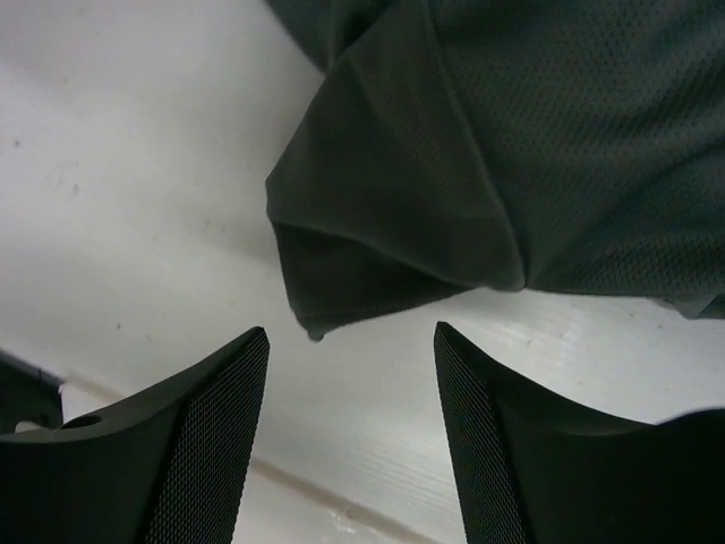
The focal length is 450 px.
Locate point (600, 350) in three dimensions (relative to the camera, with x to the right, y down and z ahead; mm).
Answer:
(84, 27, 158)

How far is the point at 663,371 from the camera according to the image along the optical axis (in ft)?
0.508

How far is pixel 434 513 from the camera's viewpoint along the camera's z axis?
0.213m

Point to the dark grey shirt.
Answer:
(476,147)

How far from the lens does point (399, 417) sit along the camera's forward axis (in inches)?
7.66

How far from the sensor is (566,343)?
0.525ft

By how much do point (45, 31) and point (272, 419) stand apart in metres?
0.185

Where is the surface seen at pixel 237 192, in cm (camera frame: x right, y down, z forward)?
(-4.9, -3.2, 17.1)

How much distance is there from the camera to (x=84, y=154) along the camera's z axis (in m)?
0.183

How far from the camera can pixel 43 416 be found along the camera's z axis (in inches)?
9.79

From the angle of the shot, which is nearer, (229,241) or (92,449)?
(92,449)

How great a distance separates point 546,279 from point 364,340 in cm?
8.9

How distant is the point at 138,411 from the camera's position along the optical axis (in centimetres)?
7.9

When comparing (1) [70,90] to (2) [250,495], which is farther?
(2) [250,495]

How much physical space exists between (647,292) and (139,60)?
7.00 inches

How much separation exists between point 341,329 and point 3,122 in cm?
16.8

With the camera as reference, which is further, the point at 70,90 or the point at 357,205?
the point at 70,90

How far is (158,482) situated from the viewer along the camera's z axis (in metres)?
0.072
